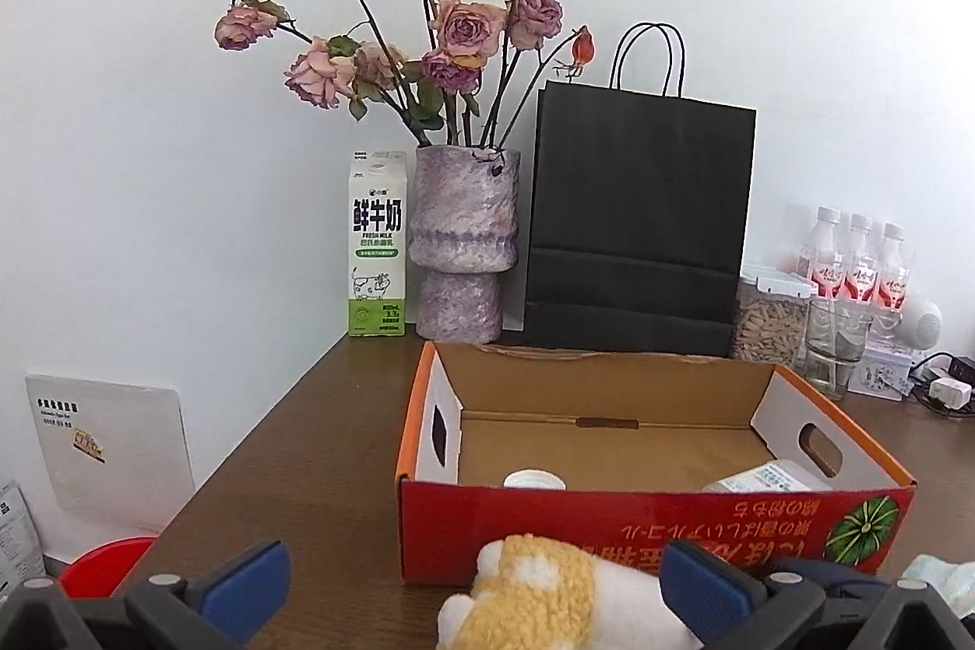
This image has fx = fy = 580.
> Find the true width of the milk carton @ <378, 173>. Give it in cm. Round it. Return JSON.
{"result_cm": 7}
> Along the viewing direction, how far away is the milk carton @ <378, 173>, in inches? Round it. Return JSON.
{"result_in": 26}
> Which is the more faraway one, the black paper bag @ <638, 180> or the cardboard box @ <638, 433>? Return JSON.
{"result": "black paper bag"}
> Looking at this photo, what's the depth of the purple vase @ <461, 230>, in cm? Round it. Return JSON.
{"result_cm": 64}
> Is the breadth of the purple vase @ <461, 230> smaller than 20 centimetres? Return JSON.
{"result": true}
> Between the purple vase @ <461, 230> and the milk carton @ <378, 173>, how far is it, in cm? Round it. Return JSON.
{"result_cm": 13}
